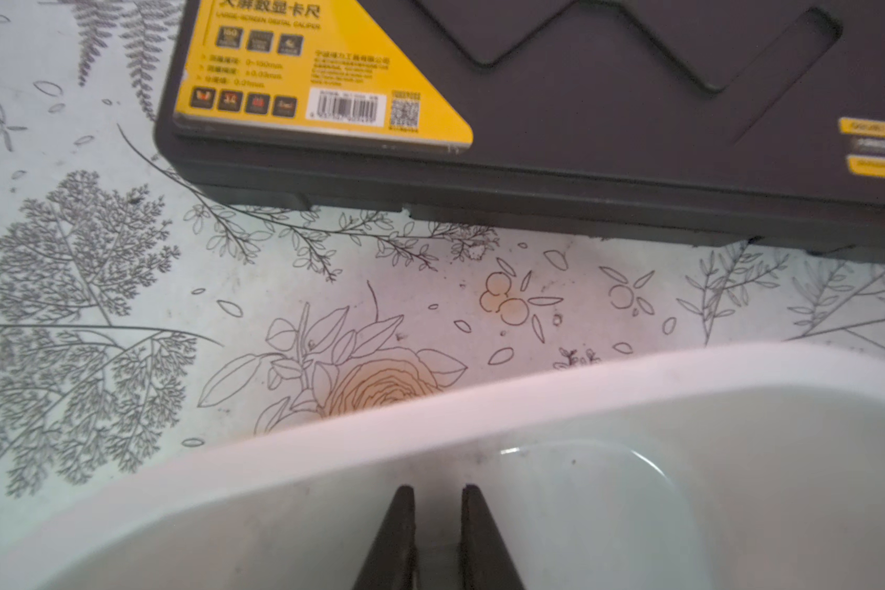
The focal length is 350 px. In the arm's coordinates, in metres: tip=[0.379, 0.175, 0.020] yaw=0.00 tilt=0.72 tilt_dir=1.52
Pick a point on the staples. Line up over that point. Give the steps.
Staples: at (438, 572)
Spot straight below the gripper: (434, 503)
Gap right in the picture ≈ 0.001 m
Gap up in the picture ≈ -0.014 m
Picture right, in the arm's axes = (cos(yaw), sin(yaw)) = (cos(0.00), sin(0.00)) = (1.000, 0.000)
Picture up, in the arm's axes = (-sin(yaw), cos(yaw)) = (0.000, 1.000)
Move = gap right * picture right + gap up * picture up = 0.001 * (1.000, 0.000) + (-0.014) * (0.000, 1.000) = (0.001, -0.014) m
Target = tip + move = (0.379, 0.175) + (0.001, -0.014) = (0.380, 0.161) m
Length of the move = sqrt(0.001^2 + (-0.014)^2) = 0.014 m
Already lined up (within 0.02 m)? 0.014 < 0.02, so yes
